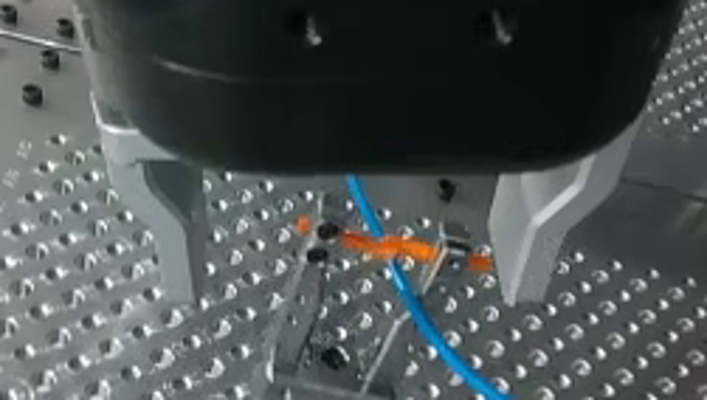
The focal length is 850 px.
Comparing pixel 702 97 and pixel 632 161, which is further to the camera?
pixel 702 97

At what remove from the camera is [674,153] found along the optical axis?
52.9cm

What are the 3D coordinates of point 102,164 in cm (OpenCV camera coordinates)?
(-11.7, -1.7, 39.2)

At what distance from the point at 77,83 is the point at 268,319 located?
168mm

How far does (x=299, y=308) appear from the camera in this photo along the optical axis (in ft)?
0.579

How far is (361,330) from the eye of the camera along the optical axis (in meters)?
0.364

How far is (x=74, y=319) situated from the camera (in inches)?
12.87

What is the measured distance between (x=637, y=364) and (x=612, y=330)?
0.060 feet

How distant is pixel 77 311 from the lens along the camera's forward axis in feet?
1.083

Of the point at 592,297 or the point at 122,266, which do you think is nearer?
the point at 122,266

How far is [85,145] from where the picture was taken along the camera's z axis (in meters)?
0.398

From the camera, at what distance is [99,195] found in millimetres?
379

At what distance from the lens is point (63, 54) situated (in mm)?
442

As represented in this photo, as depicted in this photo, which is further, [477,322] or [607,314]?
[607,314]

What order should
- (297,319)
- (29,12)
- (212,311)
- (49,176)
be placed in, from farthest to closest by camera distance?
(29,12) > (49,176) > (212,311) > (297,319)

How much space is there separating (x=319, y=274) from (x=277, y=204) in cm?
23.9

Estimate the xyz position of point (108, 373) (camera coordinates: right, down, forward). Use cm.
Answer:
(-9.2, 6.5, 31.5)

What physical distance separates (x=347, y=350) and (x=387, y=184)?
0.363 feet

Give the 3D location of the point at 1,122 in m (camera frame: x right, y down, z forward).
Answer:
(-0.165, -0.037, 0.394)

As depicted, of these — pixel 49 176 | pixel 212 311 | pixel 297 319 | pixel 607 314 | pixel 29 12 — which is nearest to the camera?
pixel 297 319

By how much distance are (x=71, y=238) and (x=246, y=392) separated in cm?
10.3

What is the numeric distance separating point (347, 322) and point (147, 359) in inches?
3.46

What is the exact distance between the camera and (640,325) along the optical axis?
0.414 meters
